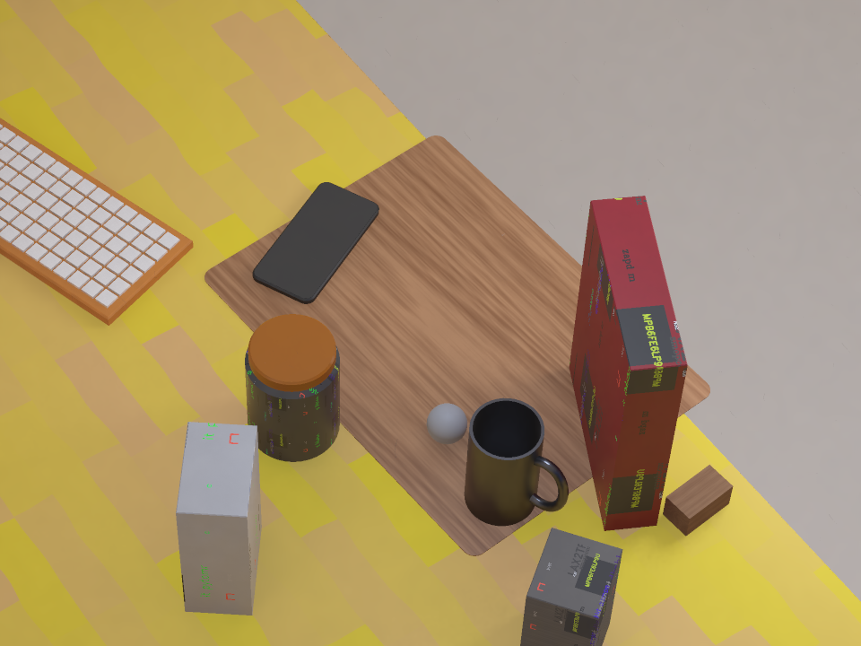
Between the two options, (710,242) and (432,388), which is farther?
(710,242)

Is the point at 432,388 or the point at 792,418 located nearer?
the point at 432,388

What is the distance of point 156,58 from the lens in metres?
2.720

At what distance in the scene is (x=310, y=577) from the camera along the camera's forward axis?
7.645 ft

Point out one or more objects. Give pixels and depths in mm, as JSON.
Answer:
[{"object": "box", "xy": [571, 592], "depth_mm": 2176}, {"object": "phone", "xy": [316, 242], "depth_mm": 2560}]

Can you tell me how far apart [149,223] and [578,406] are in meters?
0.487

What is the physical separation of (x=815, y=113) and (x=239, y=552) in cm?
156.5

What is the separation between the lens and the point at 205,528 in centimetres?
218.6

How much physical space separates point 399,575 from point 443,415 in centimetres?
16.6

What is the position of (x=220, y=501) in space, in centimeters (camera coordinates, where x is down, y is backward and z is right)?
(15.7, -217.5, -18.4)

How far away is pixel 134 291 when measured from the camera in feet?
8.232

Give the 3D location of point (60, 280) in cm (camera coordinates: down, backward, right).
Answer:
(-4.3, -251.5, -37.5)

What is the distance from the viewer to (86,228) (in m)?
2.552

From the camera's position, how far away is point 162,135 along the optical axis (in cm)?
265.4

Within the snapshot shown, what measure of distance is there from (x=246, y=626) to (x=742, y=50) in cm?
157.9

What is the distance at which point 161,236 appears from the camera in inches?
100.51

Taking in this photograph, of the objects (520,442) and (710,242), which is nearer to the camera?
(520,442)

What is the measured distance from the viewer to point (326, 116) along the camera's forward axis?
2678 mm
